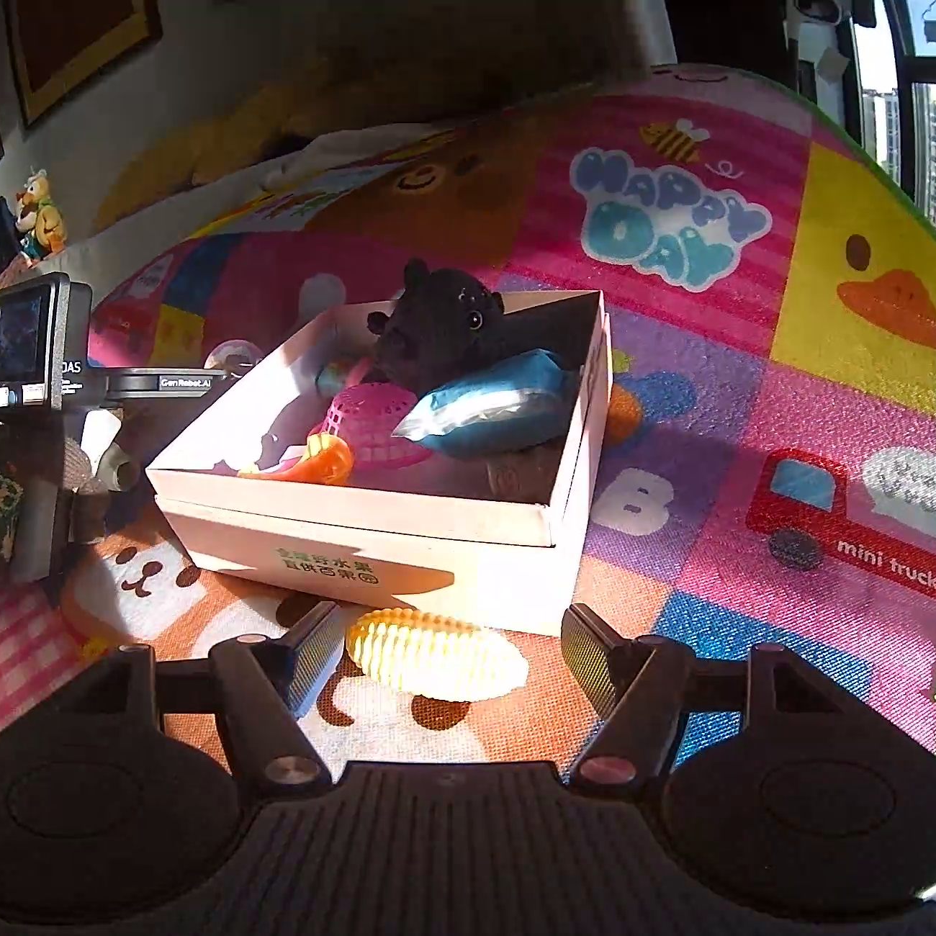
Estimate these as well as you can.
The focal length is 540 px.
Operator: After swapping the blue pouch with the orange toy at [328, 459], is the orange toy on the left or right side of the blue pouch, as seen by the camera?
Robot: right
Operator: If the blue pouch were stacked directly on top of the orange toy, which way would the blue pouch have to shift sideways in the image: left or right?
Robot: left
